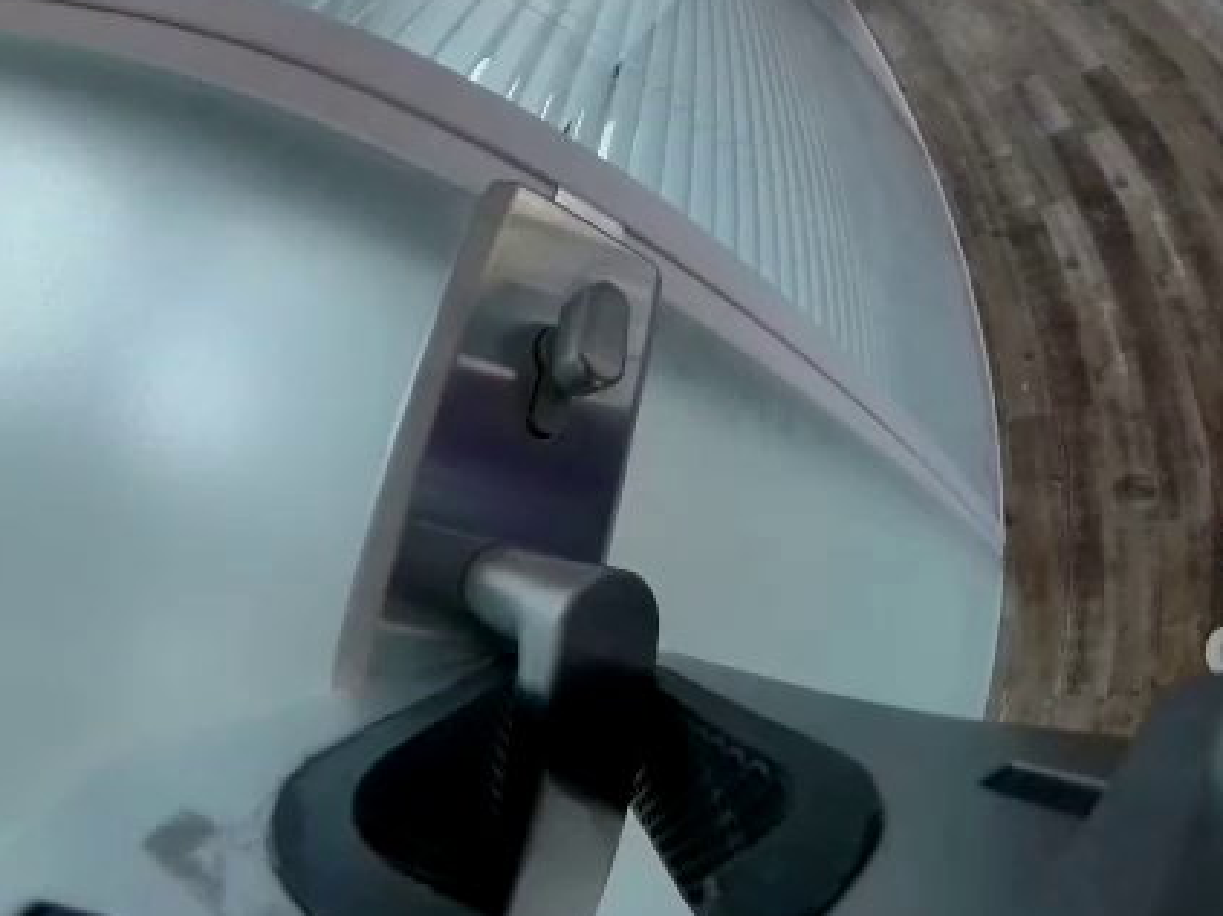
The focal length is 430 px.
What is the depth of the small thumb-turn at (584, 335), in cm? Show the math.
Actual span ≈ 2.8 cm
Edge pixels: (584, 287), (584, 394)
Span in pixels = 394 - 287 = 107 px
Depth = focal length * actual span / span in pixels = 430 * 2.8 / 107 = 11.3 cm
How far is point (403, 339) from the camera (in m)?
0.159
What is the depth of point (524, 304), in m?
0.119
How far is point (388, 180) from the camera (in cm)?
15.7
